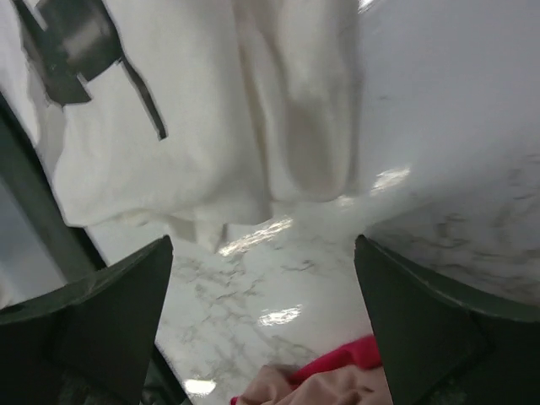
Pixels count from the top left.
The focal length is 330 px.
fingers to the cloth at column 246, row 76 how far
A rough figure will do. Tell me briefly.
Answer: approx 8 cm
